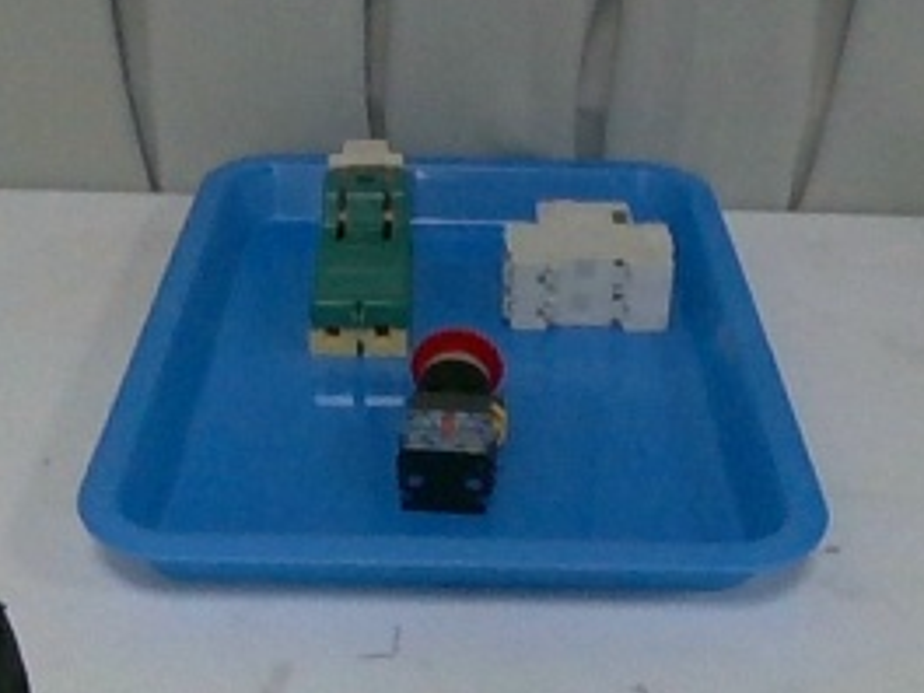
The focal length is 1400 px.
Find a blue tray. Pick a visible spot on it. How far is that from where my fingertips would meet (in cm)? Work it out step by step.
Where the fingertips would meet: pixel (563, 623), depth ≈ 10.2 cm
Blue tray: pixel (722, 484), depth ≈ 54.5 cm
Forward = object depth - fingertip depth = 54.5 - 10.2 = 44.3 cm
Right of the fingertips ≈ 10.1 cm
Down from the fingertips ≈ 3.9 cm
Distance = √(forward² + right² + down²) = √(44.3² + 10.1² + 3.9²) = 45.6 cm
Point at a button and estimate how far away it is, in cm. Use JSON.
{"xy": [453, 421], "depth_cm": 52.4}
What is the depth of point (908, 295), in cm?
68.4
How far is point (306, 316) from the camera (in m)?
0.649
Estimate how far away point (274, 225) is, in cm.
72.2
